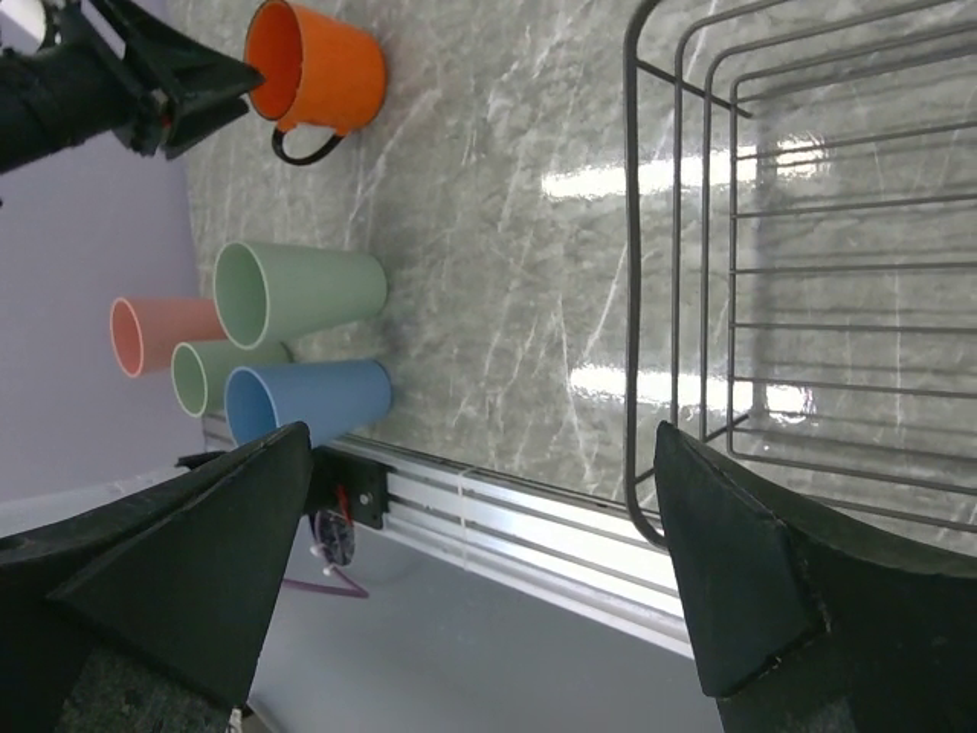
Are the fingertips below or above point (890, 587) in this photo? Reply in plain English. The fingertips appear above point (890, 587) in the photo.
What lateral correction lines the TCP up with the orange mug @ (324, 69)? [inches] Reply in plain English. The side offset from the fingertips to the orange mug @ (324, 69) works out to 5.3 in left.
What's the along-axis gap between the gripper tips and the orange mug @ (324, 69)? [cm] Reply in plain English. Looking down the gripper's axis, the fingertips are behind the orange mug @ (324, 69) by 38.9 cm.
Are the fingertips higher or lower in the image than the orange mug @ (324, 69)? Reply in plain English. In the image, the fingertips appear lower than the orange mug @ (324, 69).
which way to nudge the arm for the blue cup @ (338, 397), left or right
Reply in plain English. The side of the gripper that the blue cup @ (338, 397) is on is the left.
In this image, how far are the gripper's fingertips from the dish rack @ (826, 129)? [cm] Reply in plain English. Straight-line range from the fingertips to the dish rack @ (826, 129): 28.0 cm.
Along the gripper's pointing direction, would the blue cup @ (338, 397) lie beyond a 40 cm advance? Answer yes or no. no
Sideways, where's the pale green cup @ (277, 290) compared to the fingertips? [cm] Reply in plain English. With respect to the gripper tips, the lateral displacement of the pale green cup @ (277, 290) is 16.6 cm left.
